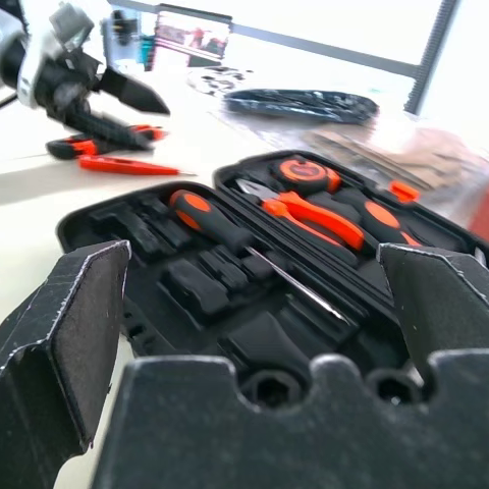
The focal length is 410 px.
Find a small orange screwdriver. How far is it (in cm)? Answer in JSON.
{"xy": [126, 166], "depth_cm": 42.5}
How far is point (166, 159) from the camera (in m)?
0.478
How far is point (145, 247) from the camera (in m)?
0.300
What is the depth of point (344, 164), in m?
0.496
